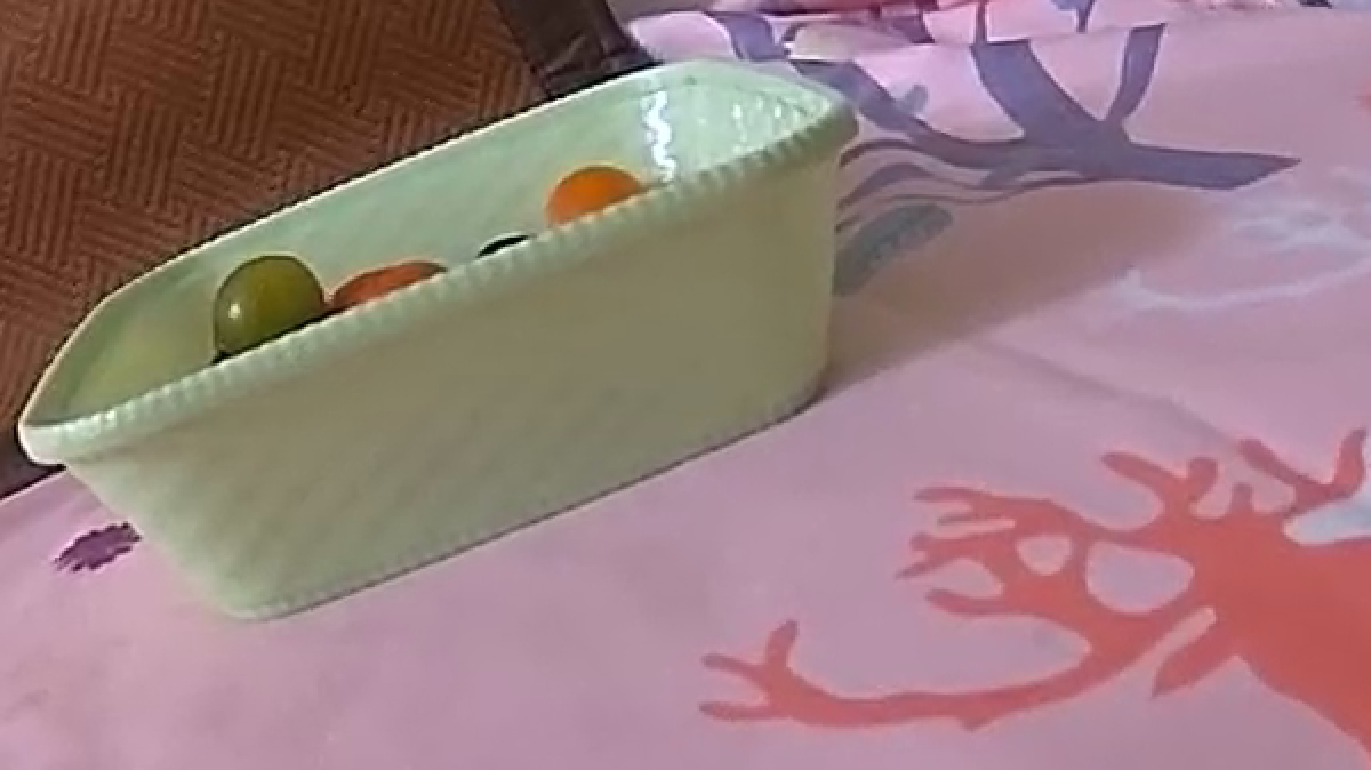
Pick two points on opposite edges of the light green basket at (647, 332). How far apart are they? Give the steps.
True size ~ 14.6 cm
Opposite edges: (95, 493), (833, 192)
Apparent size = sqrt((833 - 95)**2 + (493 - 192)**2) = 797 px
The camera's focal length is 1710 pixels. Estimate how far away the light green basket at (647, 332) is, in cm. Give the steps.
Distance from the camera = focal length * true size / apparent size = 1710 * 14.6 / 797 = 31.3 cm
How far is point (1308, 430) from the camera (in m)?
0.25
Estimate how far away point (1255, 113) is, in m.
0.40
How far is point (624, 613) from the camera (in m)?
0.28
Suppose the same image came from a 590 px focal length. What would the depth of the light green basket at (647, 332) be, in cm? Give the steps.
Distance from the camera = focal length * true size / apparent size = 590 * 14.6 / 797 = 10.8 cm
